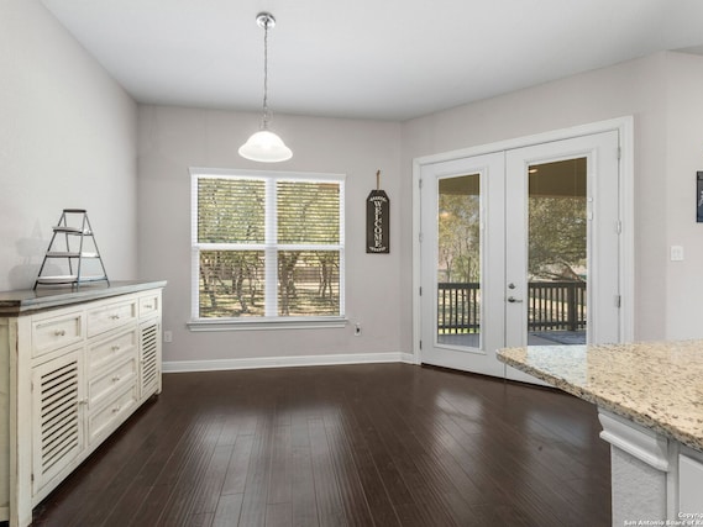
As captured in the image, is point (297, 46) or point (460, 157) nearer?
point (297, 46)

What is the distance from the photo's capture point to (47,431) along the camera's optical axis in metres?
1.74

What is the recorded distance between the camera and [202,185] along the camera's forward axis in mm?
4000

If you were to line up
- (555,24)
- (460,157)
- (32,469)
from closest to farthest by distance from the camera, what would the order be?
(32,469) → (555,24) → (460,157)

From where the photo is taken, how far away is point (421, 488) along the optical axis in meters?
1.99

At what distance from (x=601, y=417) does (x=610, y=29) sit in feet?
10.2

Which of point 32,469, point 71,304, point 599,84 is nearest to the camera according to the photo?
point 32,469

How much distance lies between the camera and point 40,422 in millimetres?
1683

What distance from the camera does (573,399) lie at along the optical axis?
11.0 feet

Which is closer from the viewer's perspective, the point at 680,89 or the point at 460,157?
the point at 680,89

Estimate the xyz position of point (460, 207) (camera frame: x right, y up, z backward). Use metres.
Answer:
(1.19, 0.61, -4.09)

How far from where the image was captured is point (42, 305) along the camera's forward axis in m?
1.69

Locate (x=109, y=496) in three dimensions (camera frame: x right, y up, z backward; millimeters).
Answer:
(-1262, -1215, -1849)

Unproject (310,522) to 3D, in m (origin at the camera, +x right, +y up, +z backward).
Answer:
(-0.19, -1.22, -1.71)

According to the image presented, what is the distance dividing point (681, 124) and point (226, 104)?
4.12 meters

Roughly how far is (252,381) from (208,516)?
191 centimetres

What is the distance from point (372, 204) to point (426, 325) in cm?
155

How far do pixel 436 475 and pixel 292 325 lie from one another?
2443 millimetres

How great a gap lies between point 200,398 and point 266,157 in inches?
85.0

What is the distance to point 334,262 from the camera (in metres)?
4.33

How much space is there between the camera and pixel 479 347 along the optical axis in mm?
3995

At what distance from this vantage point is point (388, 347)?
4448mm

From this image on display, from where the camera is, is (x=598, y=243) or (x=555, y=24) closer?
(x=555, y=24)
